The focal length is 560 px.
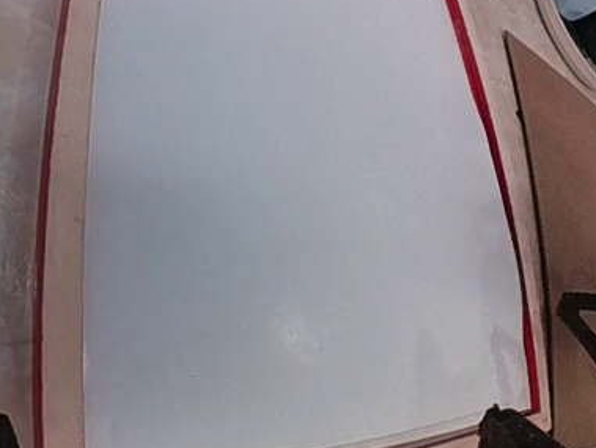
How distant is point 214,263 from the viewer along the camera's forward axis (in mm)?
252

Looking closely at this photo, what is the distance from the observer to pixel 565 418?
0.400 meters

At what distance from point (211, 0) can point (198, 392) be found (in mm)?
213

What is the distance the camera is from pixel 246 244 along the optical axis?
26.6cm

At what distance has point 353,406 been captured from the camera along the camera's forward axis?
0.274 meters

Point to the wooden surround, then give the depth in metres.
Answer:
(65,274), 0.197 metres

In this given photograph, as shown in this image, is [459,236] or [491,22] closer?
[459,236]

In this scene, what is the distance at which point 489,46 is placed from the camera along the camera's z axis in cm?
50.1

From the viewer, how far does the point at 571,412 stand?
0.409 meters

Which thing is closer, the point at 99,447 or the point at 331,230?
the point at 99,447

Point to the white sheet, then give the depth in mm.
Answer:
(285,178), 292 mm

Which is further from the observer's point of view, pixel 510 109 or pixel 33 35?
pixel 510 109

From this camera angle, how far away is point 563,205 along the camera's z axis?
48.9 cm

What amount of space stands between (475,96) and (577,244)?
17.9 centimetres

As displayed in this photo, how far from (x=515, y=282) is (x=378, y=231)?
14.4 cm

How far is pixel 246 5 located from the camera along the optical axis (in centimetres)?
31.4

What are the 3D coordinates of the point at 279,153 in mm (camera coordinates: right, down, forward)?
(-10, -38, 294)

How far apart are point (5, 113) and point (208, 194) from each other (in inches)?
3.99

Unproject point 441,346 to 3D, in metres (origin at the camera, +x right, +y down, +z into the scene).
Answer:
(0.088, 0.075, 0.328)
